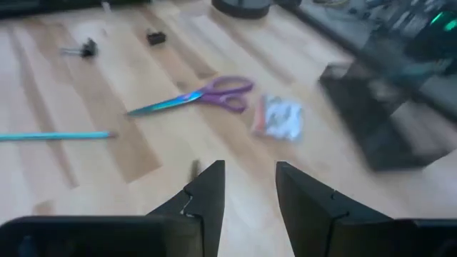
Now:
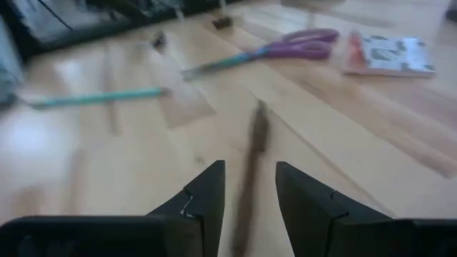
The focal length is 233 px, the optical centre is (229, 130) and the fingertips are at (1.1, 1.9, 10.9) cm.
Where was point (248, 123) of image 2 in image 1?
[188, 176]
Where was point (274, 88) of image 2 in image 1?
[204, 141]
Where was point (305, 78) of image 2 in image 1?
[227, 134]
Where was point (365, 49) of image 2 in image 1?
[268, 114]
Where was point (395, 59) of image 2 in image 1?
[284, 125]
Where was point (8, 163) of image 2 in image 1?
out of view
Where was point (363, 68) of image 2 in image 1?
[264, 133]
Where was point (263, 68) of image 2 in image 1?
[195, 116]
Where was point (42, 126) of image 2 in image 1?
out of view
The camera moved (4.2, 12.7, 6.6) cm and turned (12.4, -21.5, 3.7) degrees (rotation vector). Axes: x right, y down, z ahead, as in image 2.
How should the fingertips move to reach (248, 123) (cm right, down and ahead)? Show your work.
In image 1: (188, 176)
Lens distortion: small
Without the rotation = (188, 176) rotated by (-12.4, 21.5, -3.7) degrees = (282, 233)
Disparity in y = 233 − 123 = 110 px
Pixels from centre = 233 − 130 = 103 px
Depth = (focal length × move down − pixels from centre × move ahead) ÷ disparity = (233 × 12.7 − 103 × 6.6) ÷ 110 = (2959.1 − 679.8) ÷ 110 = 2279.3 ÷ 110 = 20.7 cm
Right of the camera = (x − centre x) × depth ÷ focal length = (248 − 229) × 20.7 ÷ 233 = 1.7 cm
Down from the camera = (y − centre y) × depth ÷ focal length = (123 − 130) × 20.7 ÷ 233 = -0.6 cm
From the fingertips = (right, down, depth) − fingertips = (1.7, -0.6, 20.7) − (1.1, 1.9, 10.9) = (0.6, -2.5, 9.8) cm
Is that point where the fingertips would close? no
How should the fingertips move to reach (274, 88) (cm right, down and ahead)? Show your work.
In image 1: (204, 141)
Lens distortion: small
Without the rotation = (204, 141) rotated by (-12.4, 21.5, -3.7) degrees = (297, 193)
Disparity in y = 193 − 88 = 105 px
Pixels from centre = 193 − 130 = 63 px
Depth = (focal length × move down − pixels from centre × move ahead) ÷ disparity = (233 × 12.7 − 63 × 6.6) ÷ 105 = (2959.1 − 415.8) ÷ 105 = 2543.3 ÷ 105 = 24.2 cm
Right of the camera = (x − centre x) × depth ÷ focal length = (274 − 229) × 24.2 ÷ 233 = 4.7 cm
Down from the camera = (y − centre y) × depth ÷ focal length = (88 − 130) × 24.2 ÷ 233 = -4.4 cm
From the fingertips = (right, down, depth) − fingertips = (4.7, -4.4, 24.2) − (1.1, 1.9, 10.9) = (3.6, -6.3, 13.3) cm
Is that point where the fingertips would close? no
